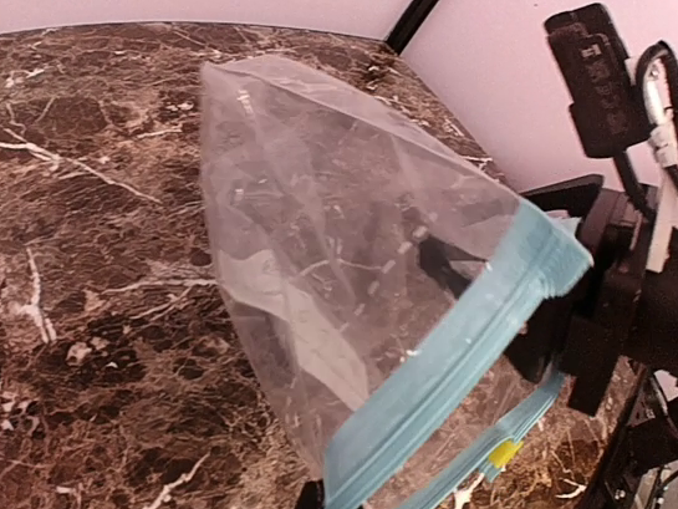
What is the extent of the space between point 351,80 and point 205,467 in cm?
50.6

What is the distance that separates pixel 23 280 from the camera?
21.9cm

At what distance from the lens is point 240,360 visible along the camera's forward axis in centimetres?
26.7

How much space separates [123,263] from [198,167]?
0.375 ft

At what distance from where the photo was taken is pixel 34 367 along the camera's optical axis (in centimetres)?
19.7

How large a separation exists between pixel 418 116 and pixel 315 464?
0.498m

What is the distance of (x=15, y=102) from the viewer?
0.923ft

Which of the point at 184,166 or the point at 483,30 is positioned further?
the point at 483,30

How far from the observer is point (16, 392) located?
0.184 metres

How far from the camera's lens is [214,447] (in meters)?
0.227

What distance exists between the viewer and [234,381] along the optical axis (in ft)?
0.842

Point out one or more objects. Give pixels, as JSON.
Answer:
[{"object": "yellow slider", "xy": [503, 452]}, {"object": "teal-blue zipper", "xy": [455, 361]}]

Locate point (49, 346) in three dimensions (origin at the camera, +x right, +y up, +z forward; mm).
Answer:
(-172, -54, 209)

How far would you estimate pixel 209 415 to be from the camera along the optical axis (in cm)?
23.7

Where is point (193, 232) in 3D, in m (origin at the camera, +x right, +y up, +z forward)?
(-0.108, 0.017, 0.304)

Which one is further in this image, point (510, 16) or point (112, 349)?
point (510, 16)

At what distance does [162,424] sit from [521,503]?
0.301 m

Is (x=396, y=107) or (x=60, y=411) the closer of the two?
(x=60, y=411)
